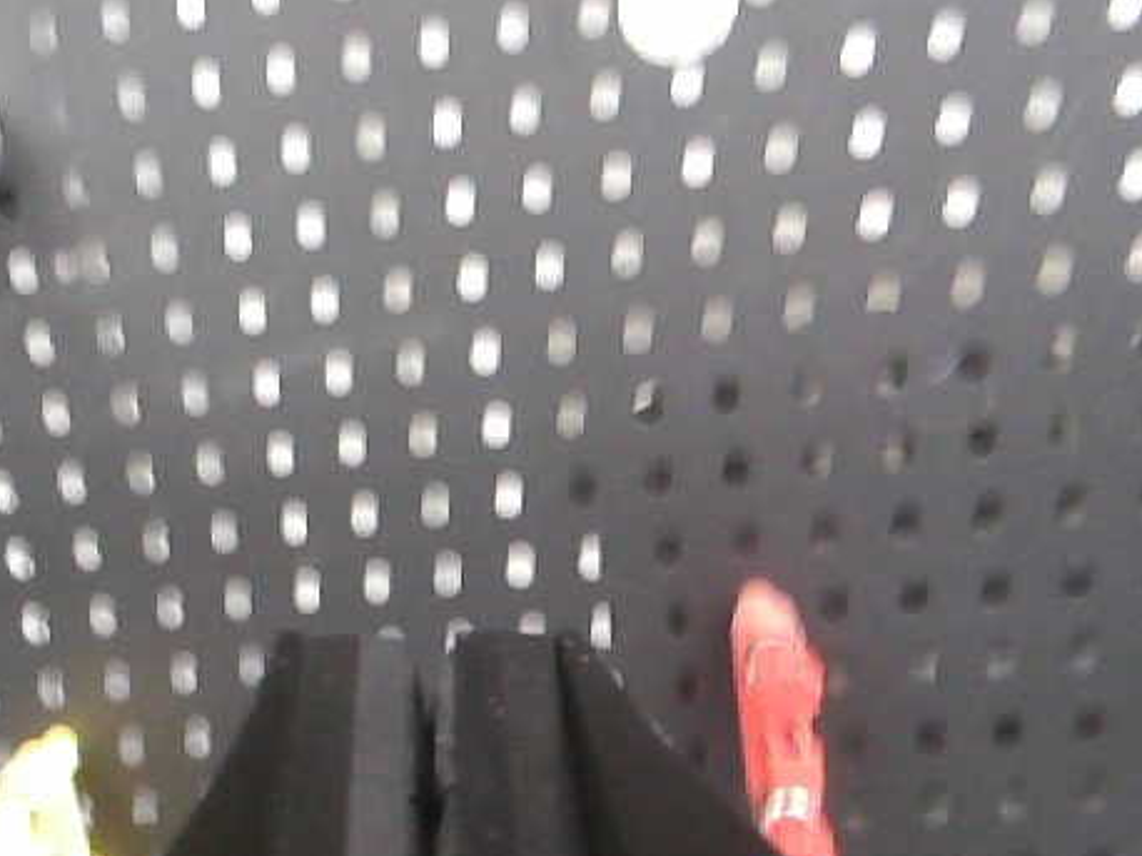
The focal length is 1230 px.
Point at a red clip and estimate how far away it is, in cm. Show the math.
Location: (781, 672)
Edges: (744, 736), (813, 728)
Apparent size = sqrt((813 - 744)^2 + (736 - 728)^2) = 69 px
True size ≈ 1.3 cm
Distance = focal length * true size / apparent size = 1230 * 1.3 / 69 = 23.2 cm
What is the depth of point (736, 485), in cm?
25.8
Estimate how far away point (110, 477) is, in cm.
27.6
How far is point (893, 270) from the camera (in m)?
0.245
